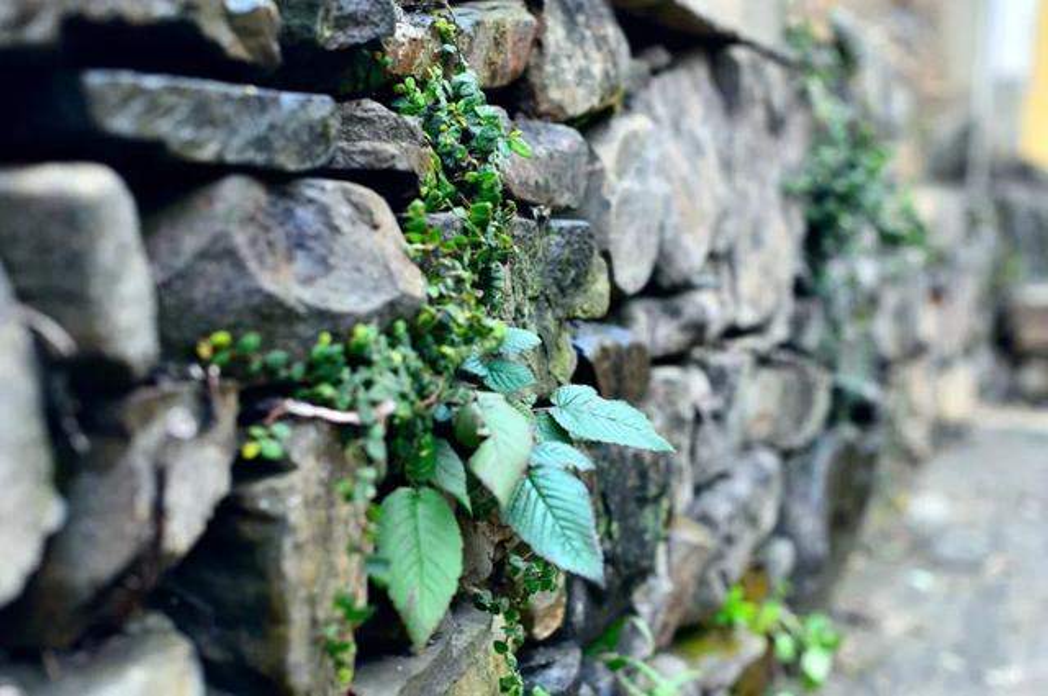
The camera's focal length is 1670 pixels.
Operator: What is the longest measurement of the large veined leaf at pixel (420, 557)?
(A) 42 mm
(B) 83 mm
(C) 164 mm
Robot: B
Operator: the large veined leaf at pixel (420, 557) how wide
(A) 40 mm
(B) 24 mm
(C) 68 mm
(D) 14 mm
Robot: A
Operator: How far from the camera would you say the climbing vine at pixel (449, 390) is?
(A) 943 mm
(B) 3145 mm
(C) 1723 mm
Robot: A
